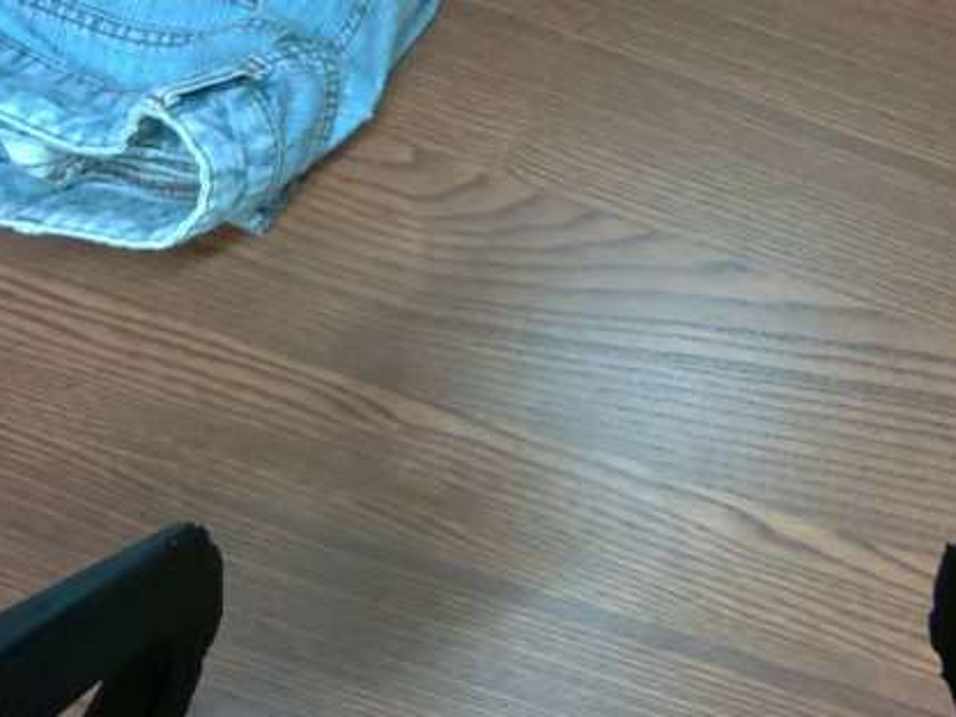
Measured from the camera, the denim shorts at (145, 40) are 34.0 centimeters away.
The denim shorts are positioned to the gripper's left.
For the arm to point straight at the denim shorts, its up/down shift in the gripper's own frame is 3.2 centimeters up.
